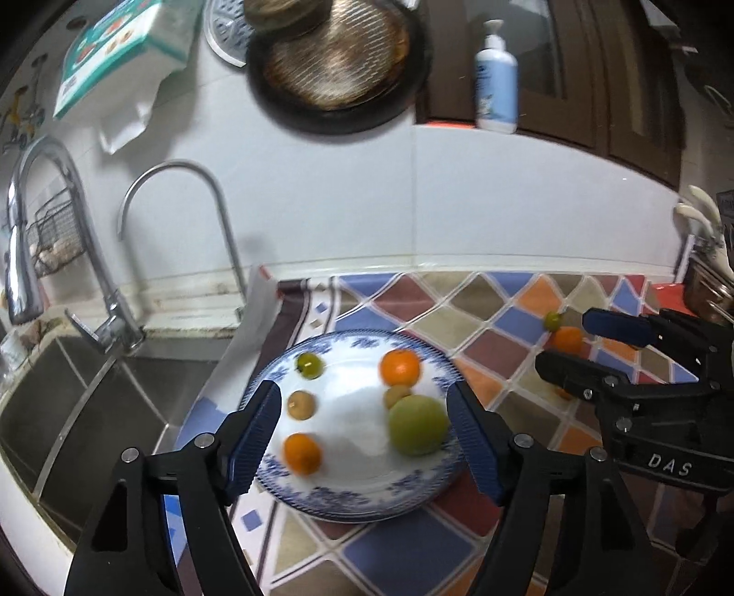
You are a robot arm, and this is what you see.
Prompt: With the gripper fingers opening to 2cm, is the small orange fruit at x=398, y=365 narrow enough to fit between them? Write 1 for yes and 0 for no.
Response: 0

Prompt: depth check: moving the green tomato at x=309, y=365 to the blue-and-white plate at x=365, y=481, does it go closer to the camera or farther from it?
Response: Closer

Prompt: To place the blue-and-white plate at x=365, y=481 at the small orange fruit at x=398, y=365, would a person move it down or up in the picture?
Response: Up

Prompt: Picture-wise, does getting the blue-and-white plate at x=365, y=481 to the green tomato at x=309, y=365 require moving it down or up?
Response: Up

